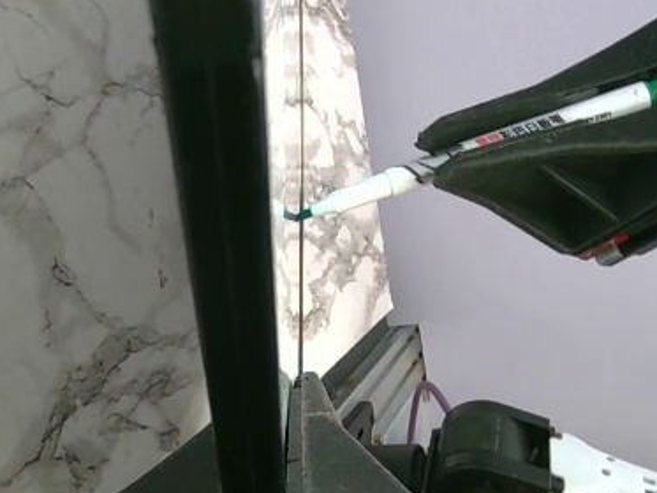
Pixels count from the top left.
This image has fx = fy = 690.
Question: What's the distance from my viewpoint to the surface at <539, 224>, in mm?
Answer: 267 millimeters

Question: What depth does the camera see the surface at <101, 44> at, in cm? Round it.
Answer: 31 centimeters

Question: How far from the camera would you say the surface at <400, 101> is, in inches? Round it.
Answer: 29 inches

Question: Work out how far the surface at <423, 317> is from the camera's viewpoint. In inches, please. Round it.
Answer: 30 inches

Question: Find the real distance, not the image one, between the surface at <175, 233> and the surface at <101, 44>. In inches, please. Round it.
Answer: 4 inches

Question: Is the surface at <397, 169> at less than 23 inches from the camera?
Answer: yes

